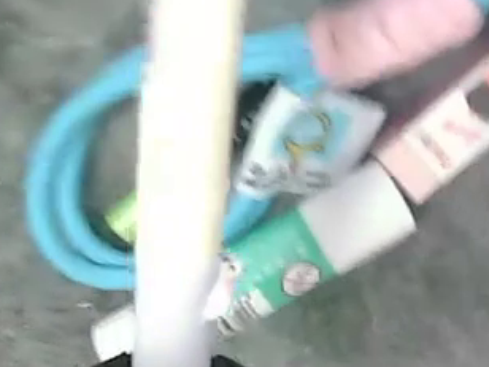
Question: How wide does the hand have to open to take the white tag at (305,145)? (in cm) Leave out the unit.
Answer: 2.9

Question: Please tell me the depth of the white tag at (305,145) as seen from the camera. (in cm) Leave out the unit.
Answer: 17.3

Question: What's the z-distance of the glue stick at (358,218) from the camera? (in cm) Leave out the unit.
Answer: 16.7

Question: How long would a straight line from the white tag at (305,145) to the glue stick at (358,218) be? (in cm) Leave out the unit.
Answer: 2.2

